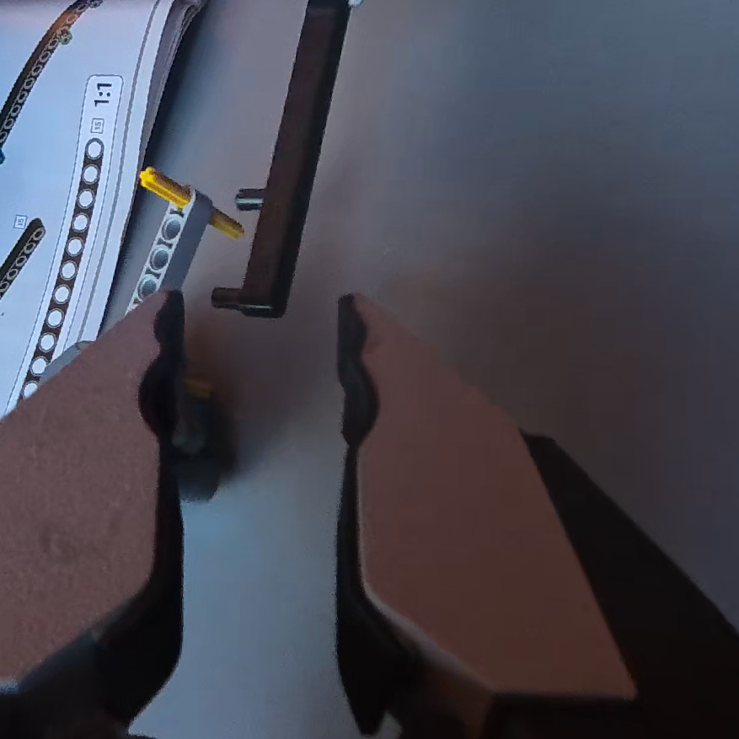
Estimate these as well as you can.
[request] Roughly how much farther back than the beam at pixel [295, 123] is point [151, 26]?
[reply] 0.055 m
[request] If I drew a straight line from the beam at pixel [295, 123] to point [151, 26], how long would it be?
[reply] 0.094 m
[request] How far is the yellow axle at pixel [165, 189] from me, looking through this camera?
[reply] 0.155 m
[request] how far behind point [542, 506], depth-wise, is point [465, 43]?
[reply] 0.119 m
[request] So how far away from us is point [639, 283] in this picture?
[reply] 0.178 m
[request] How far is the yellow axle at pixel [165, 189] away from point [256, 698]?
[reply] 0.125 m
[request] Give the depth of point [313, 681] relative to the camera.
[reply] 0.163 m
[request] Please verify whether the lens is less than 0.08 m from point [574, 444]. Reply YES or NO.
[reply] NO
